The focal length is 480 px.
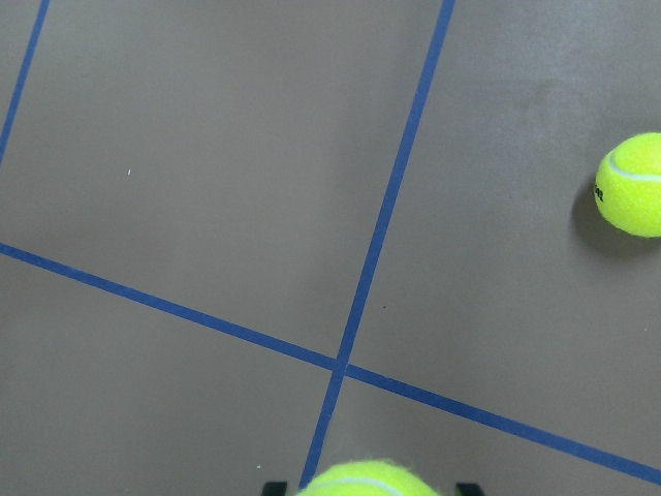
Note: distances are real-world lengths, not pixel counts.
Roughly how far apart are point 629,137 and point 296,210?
26.2 centimetres

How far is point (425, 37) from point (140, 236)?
30.5cm

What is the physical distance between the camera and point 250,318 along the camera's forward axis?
40.8cm

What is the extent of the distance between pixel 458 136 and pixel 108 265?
1.090 ft

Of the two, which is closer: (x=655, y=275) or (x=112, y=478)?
(x=655, y=275)

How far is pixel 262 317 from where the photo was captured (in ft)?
1.332

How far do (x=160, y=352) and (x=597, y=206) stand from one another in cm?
37.9

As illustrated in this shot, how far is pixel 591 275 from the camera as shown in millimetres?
352

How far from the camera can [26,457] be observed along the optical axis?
0.445 metres

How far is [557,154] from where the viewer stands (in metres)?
0.364

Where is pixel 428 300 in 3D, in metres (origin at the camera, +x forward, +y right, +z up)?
(0.376, 0.077, -0.043)

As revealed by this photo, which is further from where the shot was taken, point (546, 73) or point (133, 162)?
point (133, 162)

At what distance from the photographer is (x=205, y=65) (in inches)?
17.33

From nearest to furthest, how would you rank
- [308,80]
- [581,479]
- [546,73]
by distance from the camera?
[581,479], [546,73], [308,80]

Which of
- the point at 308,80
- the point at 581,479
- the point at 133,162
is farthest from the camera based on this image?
the point at 133,162

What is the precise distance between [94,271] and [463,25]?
0.392 metres

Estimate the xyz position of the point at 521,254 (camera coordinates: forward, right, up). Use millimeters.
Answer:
(364, 145, -6)

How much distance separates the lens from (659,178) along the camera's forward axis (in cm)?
29.3

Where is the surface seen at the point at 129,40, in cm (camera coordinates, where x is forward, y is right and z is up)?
(46.1, -19.5, 19.9)

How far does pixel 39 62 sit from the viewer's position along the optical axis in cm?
48.3

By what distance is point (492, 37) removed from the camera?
383mm

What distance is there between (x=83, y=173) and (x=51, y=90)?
9.7 centimetres
